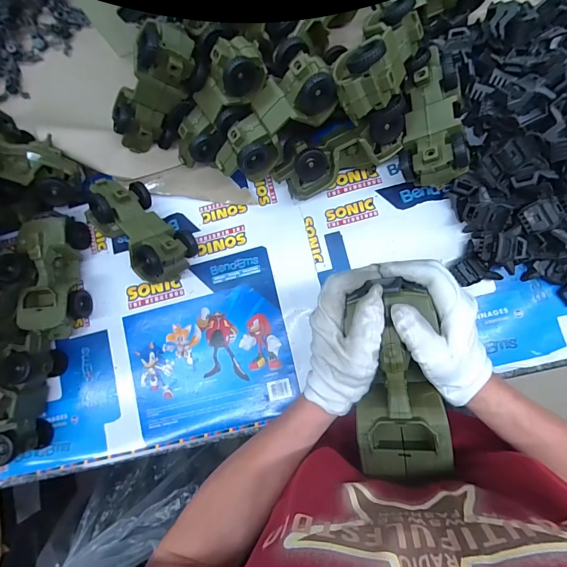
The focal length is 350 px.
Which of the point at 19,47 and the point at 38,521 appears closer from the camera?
the point at 19,47

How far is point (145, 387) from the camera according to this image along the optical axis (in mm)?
552

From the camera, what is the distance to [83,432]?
1.825 feet

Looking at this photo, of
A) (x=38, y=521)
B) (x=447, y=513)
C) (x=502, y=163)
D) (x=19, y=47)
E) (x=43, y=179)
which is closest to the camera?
(x=447, y=513)

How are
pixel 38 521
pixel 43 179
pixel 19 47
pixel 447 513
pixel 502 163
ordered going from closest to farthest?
pixel 447 513 → pixel 502 163 → pixel 43 179 → pixel 19 47 → pixel 38 521

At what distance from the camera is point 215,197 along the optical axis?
0.580 metres

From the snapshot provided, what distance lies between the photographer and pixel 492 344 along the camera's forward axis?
493mm

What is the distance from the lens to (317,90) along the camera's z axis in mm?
417

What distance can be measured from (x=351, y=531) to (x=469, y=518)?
0.234 feet

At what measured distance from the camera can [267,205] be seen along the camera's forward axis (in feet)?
1.852

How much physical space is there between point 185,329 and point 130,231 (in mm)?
169

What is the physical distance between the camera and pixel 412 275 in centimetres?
30.8

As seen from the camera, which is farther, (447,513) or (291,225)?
(291,225)

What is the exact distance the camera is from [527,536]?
0.175 meters

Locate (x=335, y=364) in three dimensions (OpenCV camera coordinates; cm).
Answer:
(4.7, 7.2, 31.4)

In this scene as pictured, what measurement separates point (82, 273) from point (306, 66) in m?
0.463

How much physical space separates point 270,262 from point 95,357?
32.5 cm

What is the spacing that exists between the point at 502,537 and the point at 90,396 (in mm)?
572

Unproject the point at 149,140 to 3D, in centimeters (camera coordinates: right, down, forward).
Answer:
(-20.8, -22.2, 54.0)

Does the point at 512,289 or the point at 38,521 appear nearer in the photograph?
the point at 512,289

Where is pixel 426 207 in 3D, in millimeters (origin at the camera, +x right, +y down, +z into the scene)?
(216, -115, 527)

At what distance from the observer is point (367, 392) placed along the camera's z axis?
33.1 centimetres

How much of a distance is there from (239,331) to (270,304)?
64 millimetres
